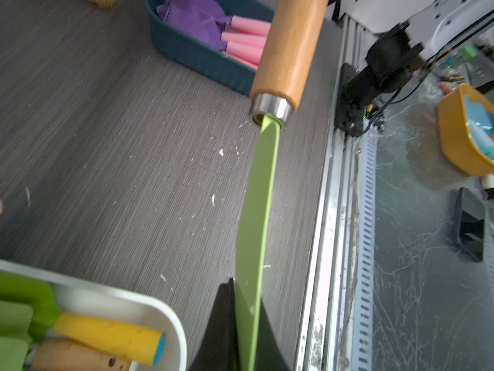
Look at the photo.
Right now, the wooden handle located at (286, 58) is 3.9in from the gripper tips.
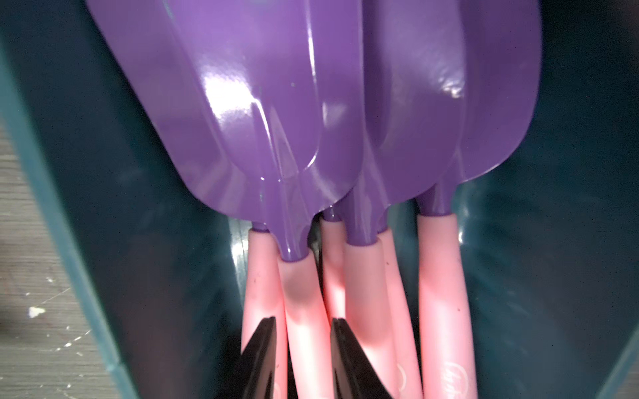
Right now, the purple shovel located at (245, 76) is 3.6in from the gripper tips.
